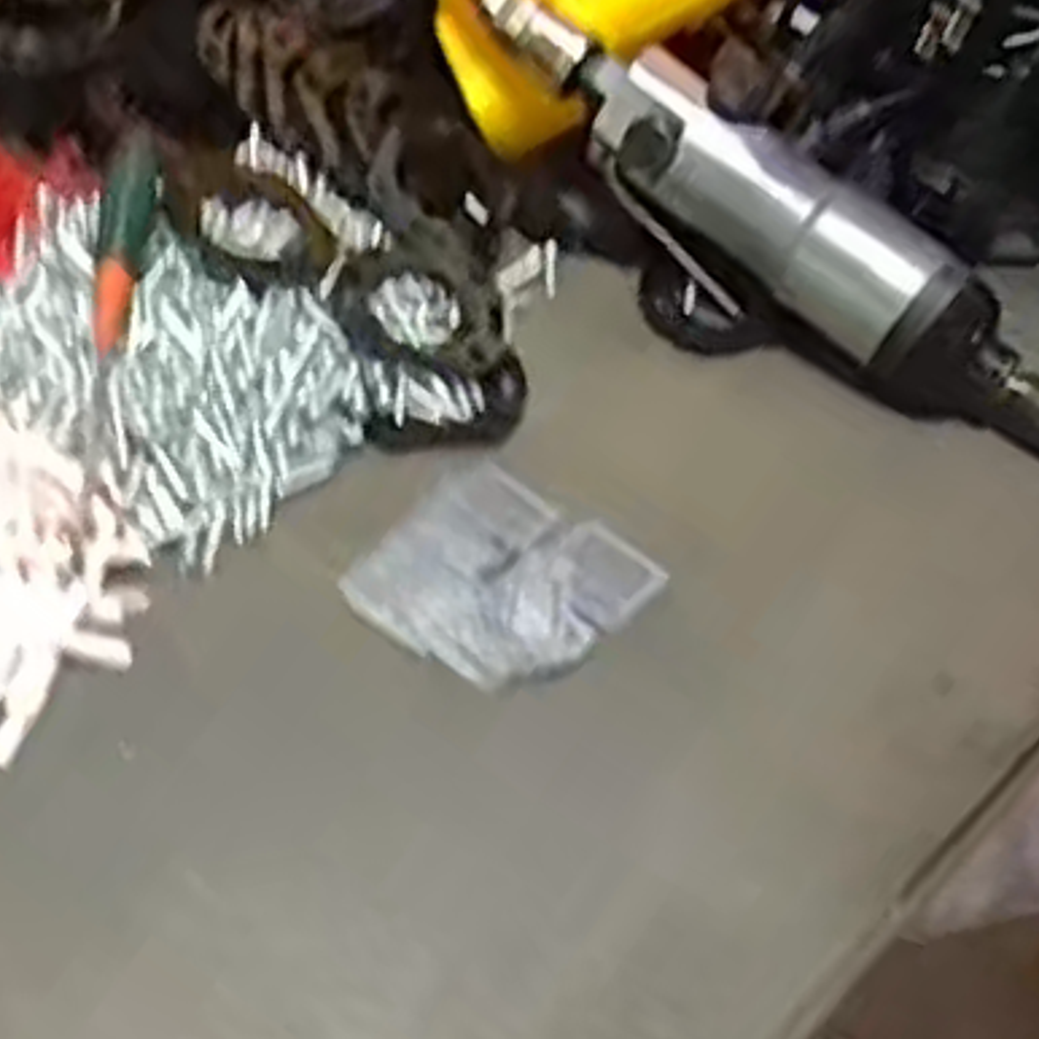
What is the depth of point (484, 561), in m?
0.445
